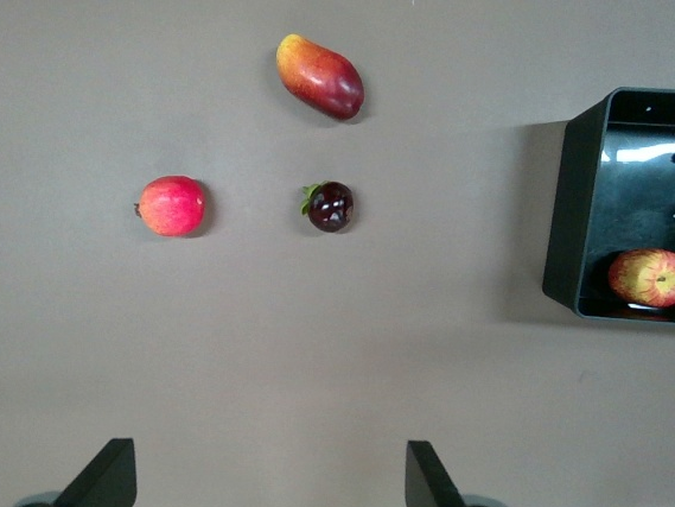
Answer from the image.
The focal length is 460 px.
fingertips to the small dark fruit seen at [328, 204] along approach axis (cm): 39.9
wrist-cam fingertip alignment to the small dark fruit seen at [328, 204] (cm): right by 4.4; up by 13.0
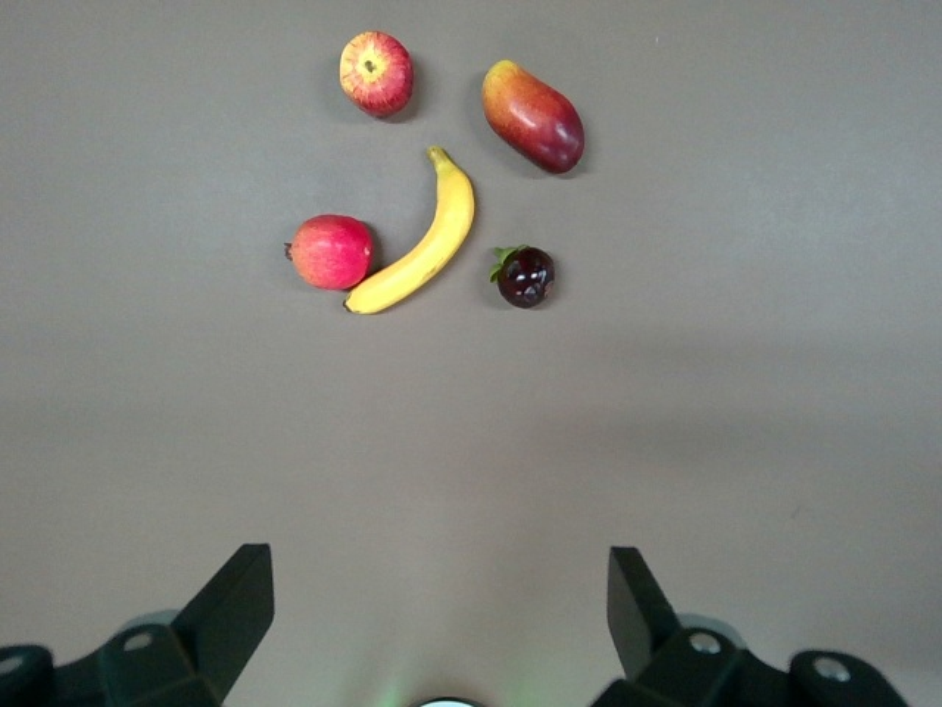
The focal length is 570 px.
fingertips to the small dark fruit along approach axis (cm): 40.8
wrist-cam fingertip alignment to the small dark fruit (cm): right by 5.8; up by 11.3
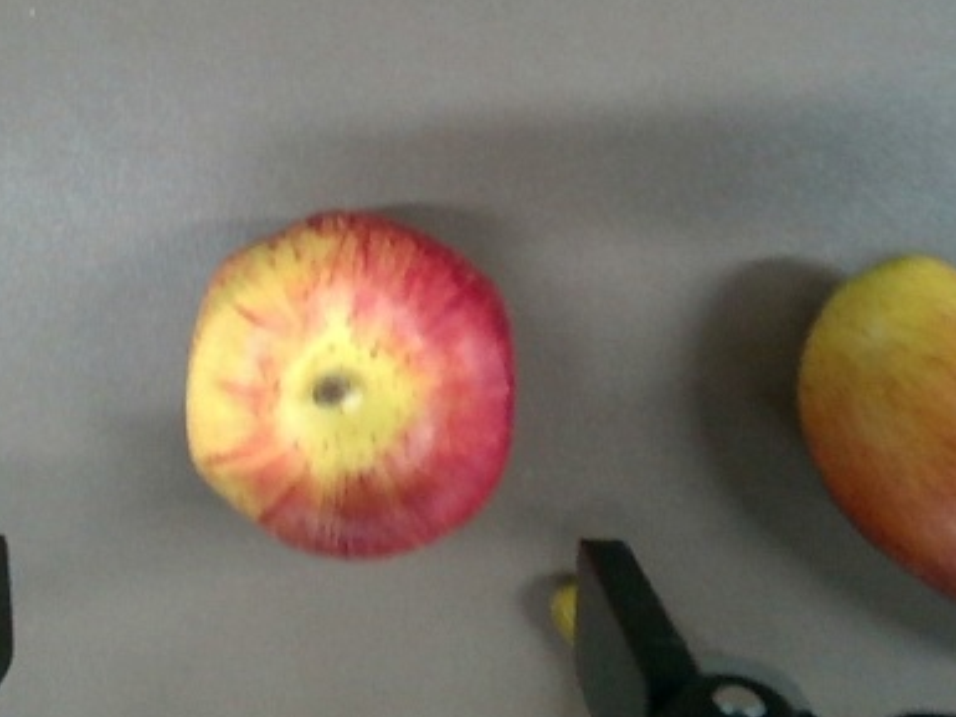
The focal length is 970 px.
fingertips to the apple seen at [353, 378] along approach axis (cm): 2.5
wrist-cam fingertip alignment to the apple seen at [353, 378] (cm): right by 1.0; up by 3.1
